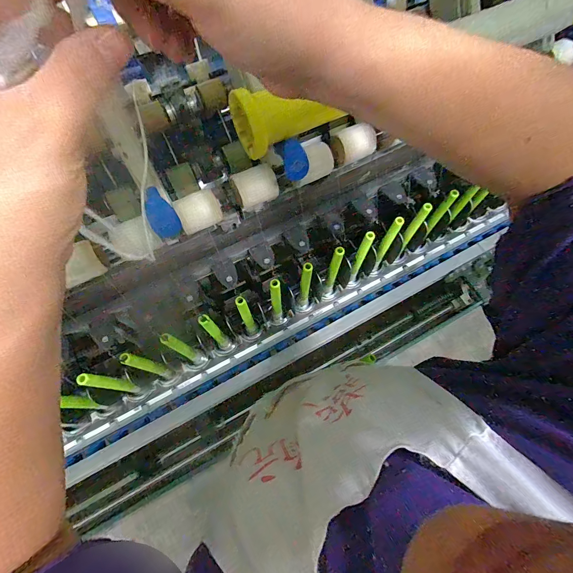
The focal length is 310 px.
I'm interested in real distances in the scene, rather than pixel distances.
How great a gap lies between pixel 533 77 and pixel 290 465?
319mm

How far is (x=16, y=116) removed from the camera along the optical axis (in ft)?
0.347

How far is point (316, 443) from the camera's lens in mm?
270

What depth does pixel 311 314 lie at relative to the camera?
76.0cm

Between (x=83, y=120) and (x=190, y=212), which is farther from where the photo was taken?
(x=190, y=212)

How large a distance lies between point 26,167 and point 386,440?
0.259 meters

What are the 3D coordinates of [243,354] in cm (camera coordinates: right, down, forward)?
(-10.1, 15.9, 71.5)

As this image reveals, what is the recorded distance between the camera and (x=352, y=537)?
18.9 cm

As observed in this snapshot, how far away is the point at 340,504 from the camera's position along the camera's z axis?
209 millimetres

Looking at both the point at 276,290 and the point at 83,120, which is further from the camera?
the point at 276,290

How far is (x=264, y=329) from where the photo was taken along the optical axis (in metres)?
0.726

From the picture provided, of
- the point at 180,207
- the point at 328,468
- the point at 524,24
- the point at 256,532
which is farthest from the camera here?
the point at 524,24

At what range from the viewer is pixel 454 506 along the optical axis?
0.181 meters

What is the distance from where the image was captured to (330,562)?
0.179 meters

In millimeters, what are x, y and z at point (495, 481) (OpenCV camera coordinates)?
(120, 112, 176)

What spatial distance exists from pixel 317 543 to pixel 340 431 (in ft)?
0.284

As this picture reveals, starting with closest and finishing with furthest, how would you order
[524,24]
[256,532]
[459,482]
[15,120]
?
[15,120], [459,482], [256,532], [524,24]

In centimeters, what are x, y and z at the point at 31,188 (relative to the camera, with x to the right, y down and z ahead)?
(-9.2, -3.5, 11.0)

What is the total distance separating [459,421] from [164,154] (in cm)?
39.4

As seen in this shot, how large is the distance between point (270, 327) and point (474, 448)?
55.2 cm

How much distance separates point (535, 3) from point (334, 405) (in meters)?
0.597

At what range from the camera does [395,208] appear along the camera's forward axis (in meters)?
0.617
